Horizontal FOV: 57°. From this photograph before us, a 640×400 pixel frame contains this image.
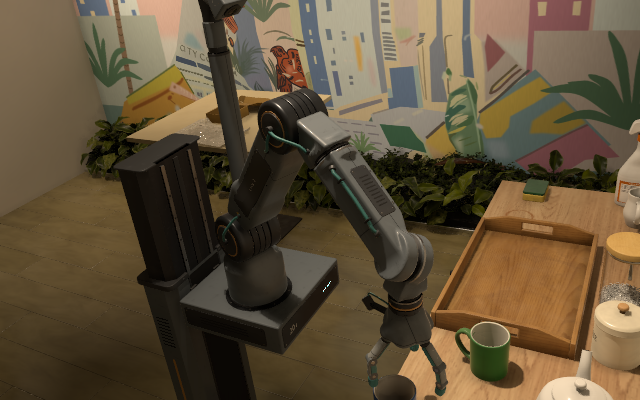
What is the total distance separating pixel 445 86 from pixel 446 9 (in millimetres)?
427

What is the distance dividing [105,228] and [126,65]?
1373 millimetres

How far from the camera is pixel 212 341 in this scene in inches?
62.74

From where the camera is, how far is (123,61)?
4471mm

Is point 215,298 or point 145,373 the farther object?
point 145,373

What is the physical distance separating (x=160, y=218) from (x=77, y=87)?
144.63 inches

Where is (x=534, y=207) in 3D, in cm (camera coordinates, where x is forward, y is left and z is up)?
(180.3, -65.9, -2.3)

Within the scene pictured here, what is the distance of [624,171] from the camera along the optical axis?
1.70 m

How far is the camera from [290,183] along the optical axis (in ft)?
3.92

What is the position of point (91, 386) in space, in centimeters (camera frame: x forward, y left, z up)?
(254.6, 99.2, -81.0)

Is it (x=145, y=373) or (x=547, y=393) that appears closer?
(x=547, y=393)

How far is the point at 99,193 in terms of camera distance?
14.229ft

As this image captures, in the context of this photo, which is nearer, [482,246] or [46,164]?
[482,246]

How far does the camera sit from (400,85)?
3484 mm

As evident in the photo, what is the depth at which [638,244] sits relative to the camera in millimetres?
1266

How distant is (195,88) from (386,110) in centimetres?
148.6

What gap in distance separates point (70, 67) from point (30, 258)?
64.94 inches

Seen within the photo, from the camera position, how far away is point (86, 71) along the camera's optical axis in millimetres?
4628

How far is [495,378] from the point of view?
119.4 centimetres

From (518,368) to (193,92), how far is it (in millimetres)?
3522

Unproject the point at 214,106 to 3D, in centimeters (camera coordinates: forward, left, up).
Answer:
(342.7, 61.6, 54.6)

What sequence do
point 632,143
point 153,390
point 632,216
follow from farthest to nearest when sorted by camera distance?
point 632,143 > point 153,390 > point 632,216

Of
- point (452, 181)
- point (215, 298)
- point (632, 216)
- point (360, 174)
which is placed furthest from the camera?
point (452, 181)
